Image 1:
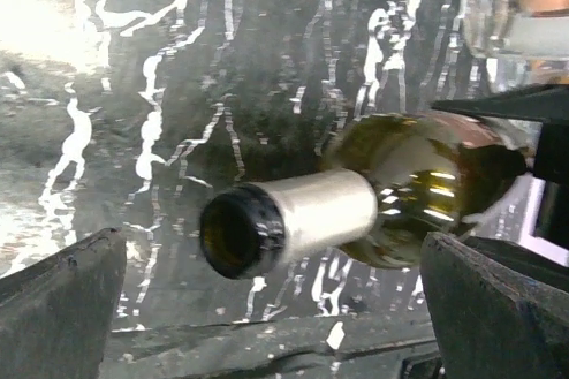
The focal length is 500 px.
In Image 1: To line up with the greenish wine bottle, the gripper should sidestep right.
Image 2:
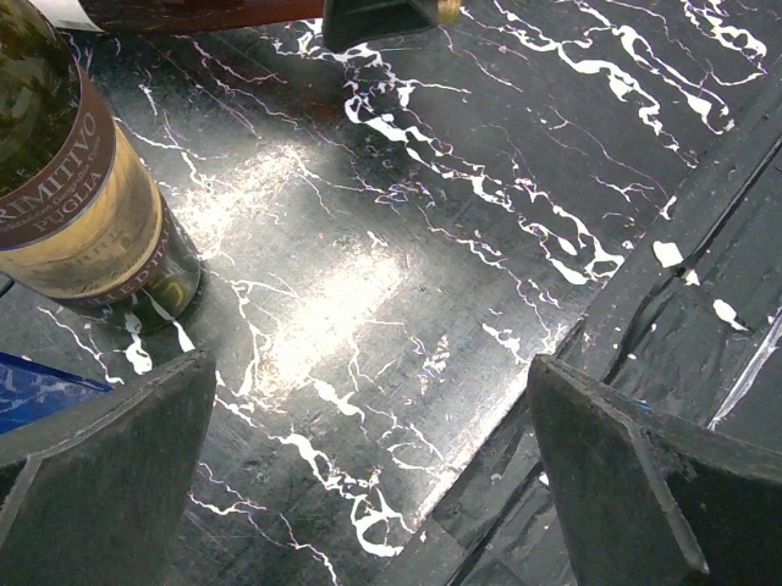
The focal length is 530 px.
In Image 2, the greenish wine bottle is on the left.
